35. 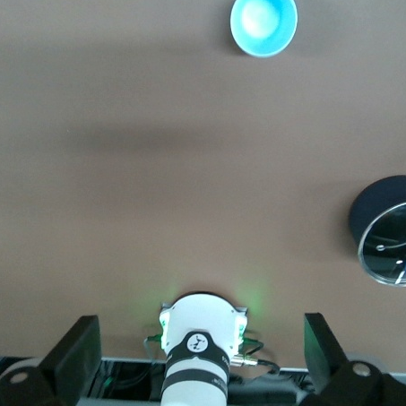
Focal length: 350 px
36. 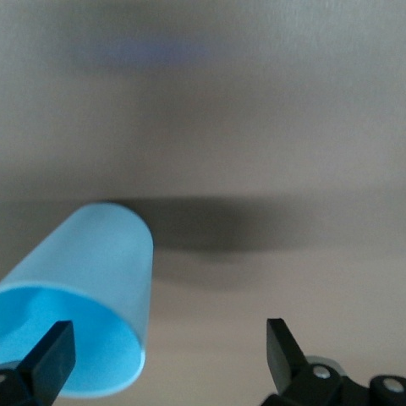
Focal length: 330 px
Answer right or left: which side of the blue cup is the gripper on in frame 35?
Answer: left
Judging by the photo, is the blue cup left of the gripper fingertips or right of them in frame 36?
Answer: left
